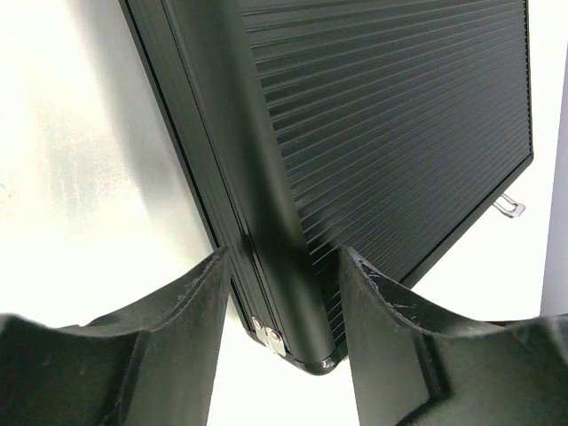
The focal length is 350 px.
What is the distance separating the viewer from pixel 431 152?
190mm

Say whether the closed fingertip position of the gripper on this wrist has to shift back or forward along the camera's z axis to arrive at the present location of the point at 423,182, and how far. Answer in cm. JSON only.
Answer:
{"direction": "forward", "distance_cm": 3.8}

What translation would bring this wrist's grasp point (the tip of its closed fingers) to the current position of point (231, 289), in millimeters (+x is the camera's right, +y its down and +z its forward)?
(-25, 18, 18)

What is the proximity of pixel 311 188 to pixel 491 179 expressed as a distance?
0.176 meters

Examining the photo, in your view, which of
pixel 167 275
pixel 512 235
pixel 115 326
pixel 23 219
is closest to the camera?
pixel 115 326

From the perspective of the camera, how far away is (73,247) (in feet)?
0.447

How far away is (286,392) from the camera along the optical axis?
0.221 m

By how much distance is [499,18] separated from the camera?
235 mm

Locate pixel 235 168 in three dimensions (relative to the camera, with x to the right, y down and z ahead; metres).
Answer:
(-0.017, -0.016, 0.117)

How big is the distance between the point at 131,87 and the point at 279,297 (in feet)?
0.348

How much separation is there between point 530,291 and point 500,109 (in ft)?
1.495

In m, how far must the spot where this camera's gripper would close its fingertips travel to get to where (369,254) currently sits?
0.042

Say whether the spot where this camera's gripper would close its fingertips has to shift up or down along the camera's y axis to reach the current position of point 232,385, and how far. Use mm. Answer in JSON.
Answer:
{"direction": "down", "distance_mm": 77}

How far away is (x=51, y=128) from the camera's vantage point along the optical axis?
128 mm

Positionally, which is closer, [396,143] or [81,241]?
[81,241]

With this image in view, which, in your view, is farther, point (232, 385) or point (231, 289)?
point (232, 385)

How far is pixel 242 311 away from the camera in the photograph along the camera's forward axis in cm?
17.0

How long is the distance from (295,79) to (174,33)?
0.044 m

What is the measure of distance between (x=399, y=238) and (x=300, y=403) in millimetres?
135

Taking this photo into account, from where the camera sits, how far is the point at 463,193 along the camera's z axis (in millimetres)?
219

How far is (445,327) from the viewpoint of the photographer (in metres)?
0.066

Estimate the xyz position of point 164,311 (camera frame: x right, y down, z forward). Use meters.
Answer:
(-0.029, 0.023, 0.082)

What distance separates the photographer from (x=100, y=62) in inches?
5.36

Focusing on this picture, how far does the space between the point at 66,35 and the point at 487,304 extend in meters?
0.499

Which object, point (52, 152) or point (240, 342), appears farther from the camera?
point (240, 342)

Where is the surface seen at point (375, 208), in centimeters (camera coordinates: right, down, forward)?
(4.1, -0.4, 16.2)

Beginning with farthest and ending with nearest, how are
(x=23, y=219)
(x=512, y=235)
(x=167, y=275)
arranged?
(x=512, y=235) > (x=167, y=275) > (x=23, y=219)
